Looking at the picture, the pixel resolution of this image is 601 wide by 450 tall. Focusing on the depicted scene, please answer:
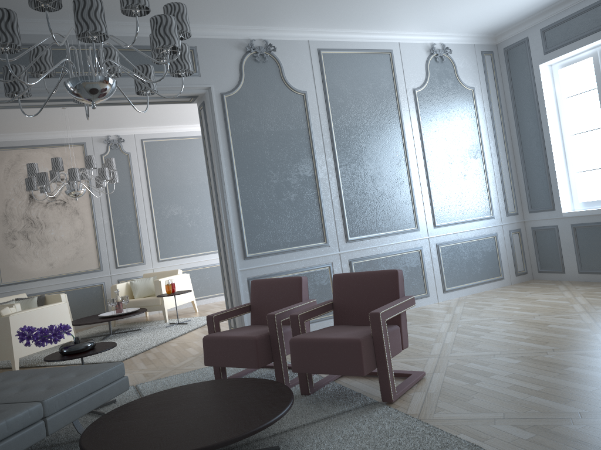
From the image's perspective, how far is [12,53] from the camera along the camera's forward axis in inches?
81.4

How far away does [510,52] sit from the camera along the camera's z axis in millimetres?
5679

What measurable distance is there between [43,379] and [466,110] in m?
4.68

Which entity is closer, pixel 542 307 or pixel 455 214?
pixel 542 307

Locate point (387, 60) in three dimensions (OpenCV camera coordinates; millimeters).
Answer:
(865, -1560, 5199)

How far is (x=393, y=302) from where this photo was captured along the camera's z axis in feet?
9.33

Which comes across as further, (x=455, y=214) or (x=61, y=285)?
(x=61, y=285)

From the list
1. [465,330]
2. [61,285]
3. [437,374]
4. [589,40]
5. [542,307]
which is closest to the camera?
[437,374]

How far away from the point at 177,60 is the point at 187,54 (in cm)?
6

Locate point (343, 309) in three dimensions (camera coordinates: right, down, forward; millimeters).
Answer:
(260, 562, 3134)

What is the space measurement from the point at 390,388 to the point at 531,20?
14.5 feet

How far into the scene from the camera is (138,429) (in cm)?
206

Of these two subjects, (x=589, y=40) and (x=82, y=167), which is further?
(x=82, y=167)

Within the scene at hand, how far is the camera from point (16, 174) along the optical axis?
7000 millimetres

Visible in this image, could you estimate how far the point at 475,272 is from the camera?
5.44 meters

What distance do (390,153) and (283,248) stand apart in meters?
1.48

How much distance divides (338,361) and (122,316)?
4.00 metres

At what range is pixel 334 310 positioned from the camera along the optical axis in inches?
125

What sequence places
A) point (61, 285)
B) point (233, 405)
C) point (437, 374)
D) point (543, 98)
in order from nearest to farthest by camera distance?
point (233, 405)
point (437, 374)
point (543, 98)
point (61, 285)

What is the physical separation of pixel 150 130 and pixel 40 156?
1.54 metres

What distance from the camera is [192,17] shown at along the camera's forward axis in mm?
4184

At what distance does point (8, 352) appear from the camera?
453 cm

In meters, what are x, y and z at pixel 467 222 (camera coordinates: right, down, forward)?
(1.75, 0.07, 5.45)
